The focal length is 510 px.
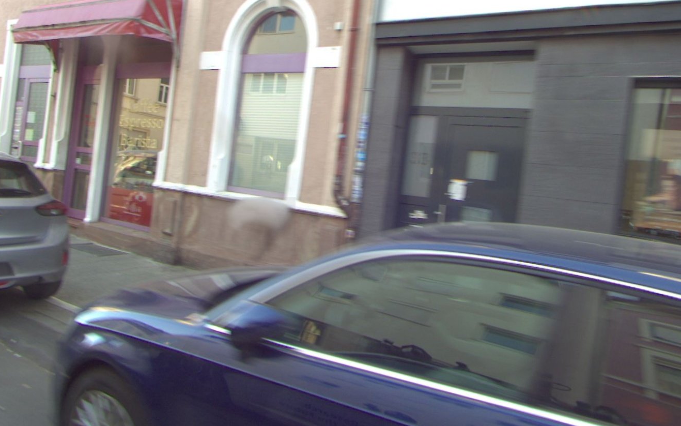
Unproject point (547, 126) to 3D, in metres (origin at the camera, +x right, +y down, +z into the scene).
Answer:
(1.94, -0.78, 4.78)

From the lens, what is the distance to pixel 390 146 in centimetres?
563

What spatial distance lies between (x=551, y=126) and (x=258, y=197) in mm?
3757

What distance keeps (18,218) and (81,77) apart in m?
5.73

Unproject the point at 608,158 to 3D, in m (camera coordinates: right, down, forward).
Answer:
(2.39, -0.47, 4.55)

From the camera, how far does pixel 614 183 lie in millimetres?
4564

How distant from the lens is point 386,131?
5.65 m

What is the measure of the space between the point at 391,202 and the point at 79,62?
6.84 meters

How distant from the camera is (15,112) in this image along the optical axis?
33.7 feet

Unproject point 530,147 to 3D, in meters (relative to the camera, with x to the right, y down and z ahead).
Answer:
(1.82, -0.61, 4.88)

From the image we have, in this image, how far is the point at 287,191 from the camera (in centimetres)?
675

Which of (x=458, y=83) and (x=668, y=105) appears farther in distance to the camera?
(x=458, y=83)

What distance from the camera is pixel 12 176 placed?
15.5 ft

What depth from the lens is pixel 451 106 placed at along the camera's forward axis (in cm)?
566

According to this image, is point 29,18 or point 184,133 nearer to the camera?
point 184,133

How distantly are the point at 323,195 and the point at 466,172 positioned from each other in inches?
67.4

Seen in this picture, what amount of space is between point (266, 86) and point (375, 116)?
6.65 feet

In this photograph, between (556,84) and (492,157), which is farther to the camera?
(492,157)

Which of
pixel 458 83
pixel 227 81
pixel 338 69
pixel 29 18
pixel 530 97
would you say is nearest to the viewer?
pixel 530 97

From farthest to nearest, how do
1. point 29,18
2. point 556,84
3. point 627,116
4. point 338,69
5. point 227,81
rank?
point 29,18 > point 227,81 > point 338,69 > point 556,84 > point 627,116

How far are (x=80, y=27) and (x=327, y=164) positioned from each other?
443 cm

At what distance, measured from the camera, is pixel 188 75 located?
733 cm

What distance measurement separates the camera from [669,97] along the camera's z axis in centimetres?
459
